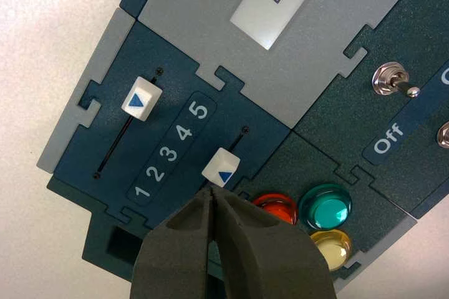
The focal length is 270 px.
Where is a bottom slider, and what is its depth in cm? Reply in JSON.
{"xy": [220, 167], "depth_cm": 14.2}
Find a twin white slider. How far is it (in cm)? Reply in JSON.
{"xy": [141, 98], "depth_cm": 12.8}
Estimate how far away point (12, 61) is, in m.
0.219
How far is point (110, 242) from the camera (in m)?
0.175
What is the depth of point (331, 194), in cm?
15.8
